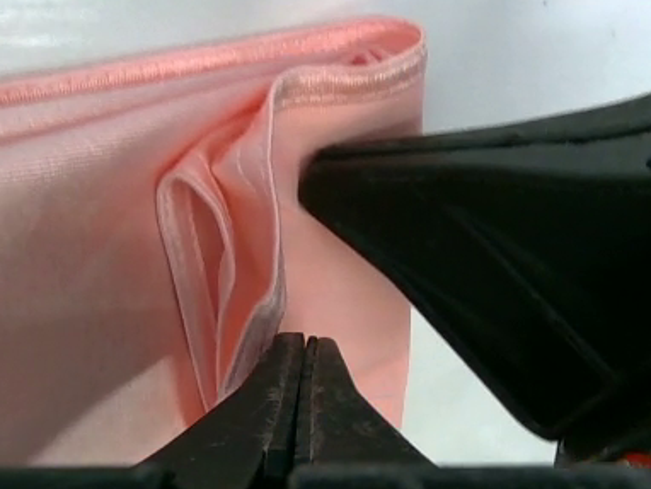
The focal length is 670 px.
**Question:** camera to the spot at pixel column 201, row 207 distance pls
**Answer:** roughly 14 cm

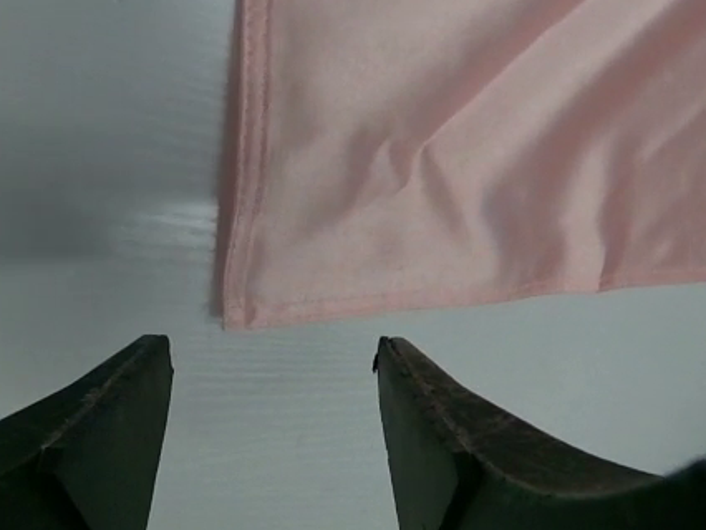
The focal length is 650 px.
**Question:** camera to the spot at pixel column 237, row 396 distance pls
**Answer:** roughly 21 cm

